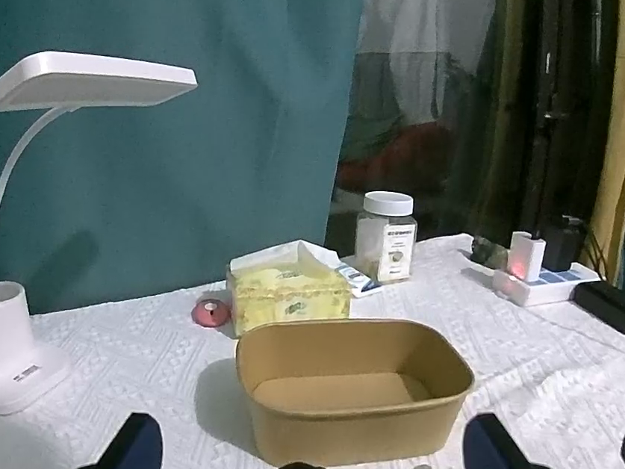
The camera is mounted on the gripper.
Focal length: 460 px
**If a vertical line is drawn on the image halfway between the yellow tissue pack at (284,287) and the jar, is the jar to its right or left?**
Right.

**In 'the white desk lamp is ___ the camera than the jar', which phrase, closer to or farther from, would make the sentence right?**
Closer to.

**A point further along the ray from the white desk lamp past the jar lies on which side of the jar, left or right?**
Right.

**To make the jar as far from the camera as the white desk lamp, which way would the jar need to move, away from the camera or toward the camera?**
Toward the camera.

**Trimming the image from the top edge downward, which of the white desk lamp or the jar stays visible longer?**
The white desk lamp.

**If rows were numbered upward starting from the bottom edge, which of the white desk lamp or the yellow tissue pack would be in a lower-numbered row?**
The white desk lamp.

